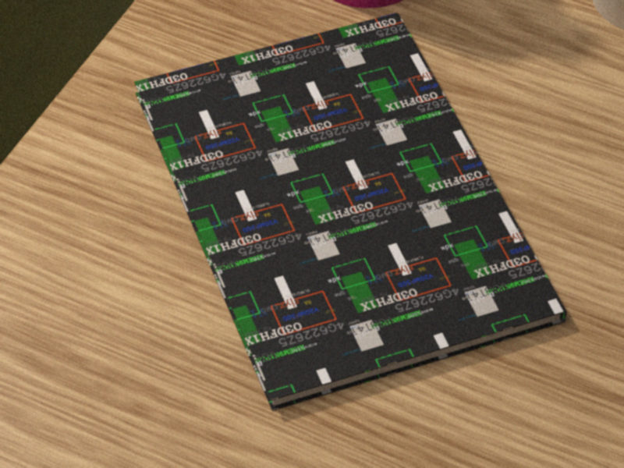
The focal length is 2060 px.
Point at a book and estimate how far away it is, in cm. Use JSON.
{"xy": [344, 210], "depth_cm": 100.6}
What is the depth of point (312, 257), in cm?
98.7
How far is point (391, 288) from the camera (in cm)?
97.4
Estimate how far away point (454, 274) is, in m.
0.979
